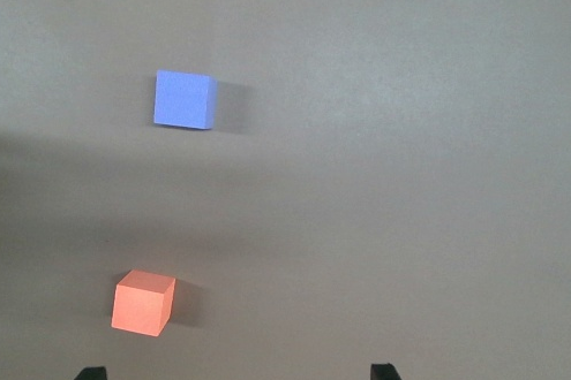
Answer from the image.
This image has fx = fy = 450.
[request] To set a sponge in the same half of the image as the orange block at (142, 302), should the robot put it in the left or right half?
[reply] left
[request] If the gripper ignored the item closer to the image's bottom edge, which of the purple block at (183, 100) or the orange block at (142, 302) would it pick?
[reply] the purple block
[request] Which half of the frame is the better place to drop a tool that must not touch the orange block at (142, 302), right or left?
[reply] right
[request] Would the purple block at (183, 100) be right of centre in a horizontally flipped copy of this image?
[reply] yes
